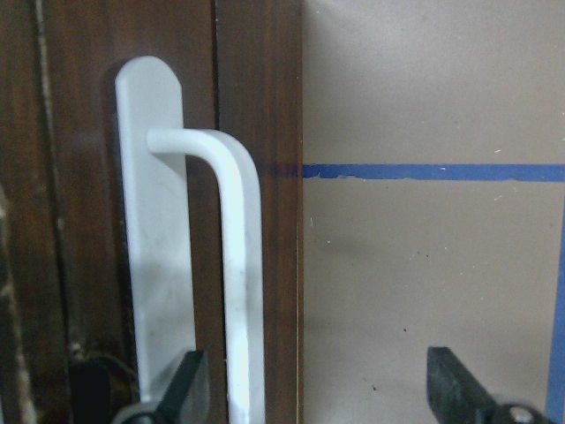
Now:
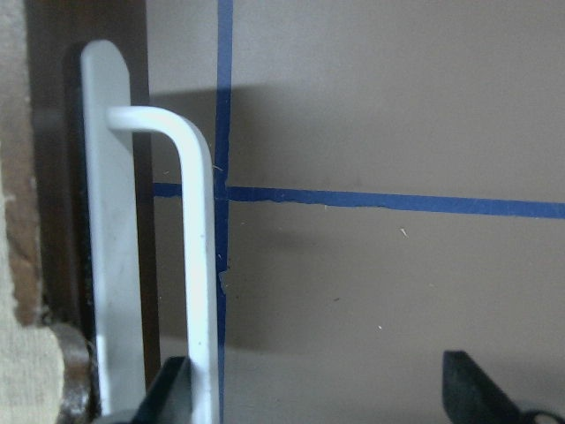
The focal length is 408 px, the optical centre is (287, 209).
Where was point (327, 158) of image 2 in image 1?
out of view
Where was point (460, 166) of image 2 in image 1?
out of view
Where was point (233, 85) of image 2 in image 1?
out of view
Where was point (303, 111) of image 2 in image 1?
out of view
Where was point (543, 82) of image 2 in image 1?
out of view
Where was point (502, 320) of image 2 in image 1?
out of view
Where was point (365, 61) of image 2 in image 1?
out of view
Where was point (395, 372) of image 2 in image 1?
out of view
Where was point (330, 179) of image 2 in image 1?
out of view
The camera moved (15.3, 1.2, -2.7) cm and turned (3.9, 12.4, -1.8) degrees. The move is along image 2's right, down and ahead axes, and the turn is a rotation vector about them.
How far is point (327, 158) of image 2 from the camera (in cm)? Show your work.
Match in image 1: out of view, so can't triangulate
Depth by eye ≈ 26.6 cm
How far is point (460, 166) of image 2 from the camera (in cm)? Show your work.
Match in image 1: out of view, so can't triangulate
Depth by eye ≈ 25.4 cm
